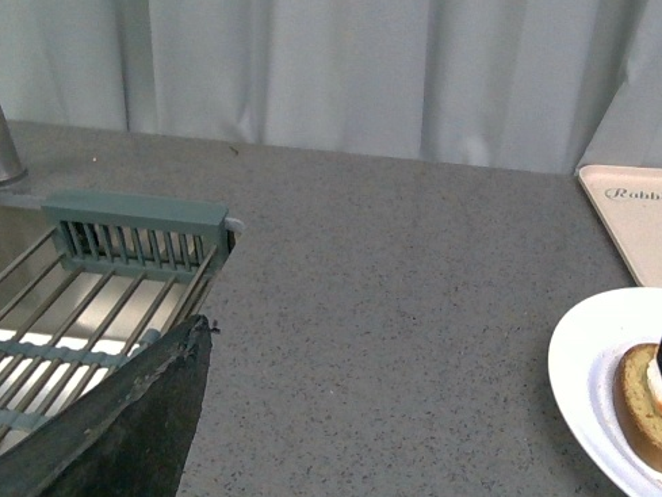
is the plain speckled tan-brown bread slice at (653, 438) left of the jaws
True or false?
False.
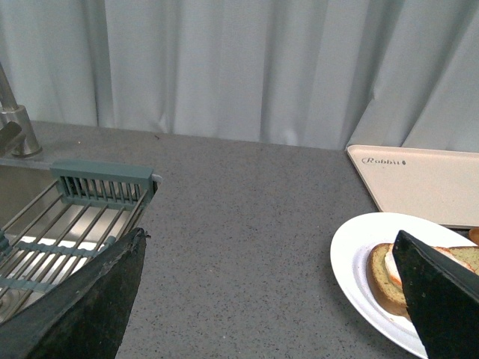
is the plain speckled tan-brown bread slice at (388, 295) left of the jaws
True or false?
False.
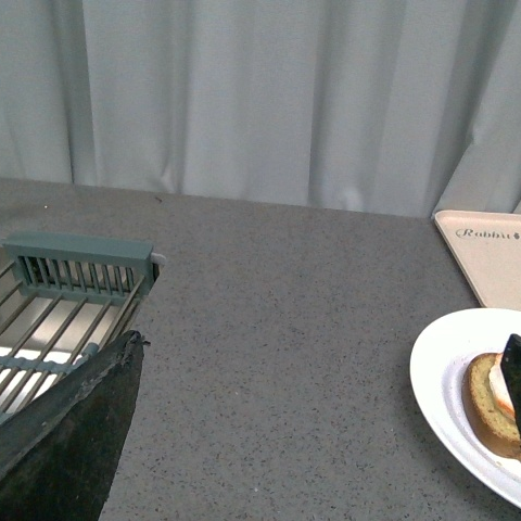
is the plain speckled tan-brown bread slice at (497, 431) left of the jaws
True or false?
False.
